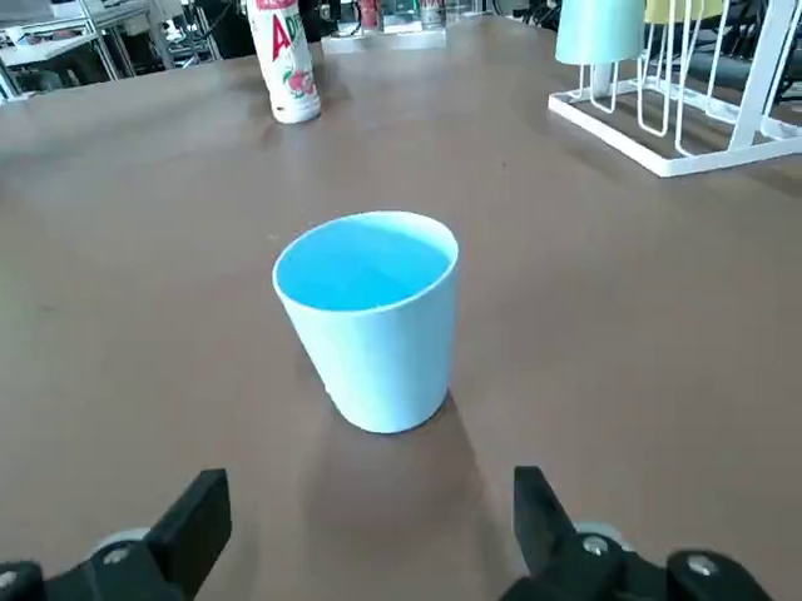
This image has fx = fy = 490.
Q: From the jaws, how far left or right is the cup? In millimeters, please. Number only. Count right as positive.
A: -3
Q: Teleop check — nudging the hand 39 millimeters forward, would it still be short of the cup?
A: no
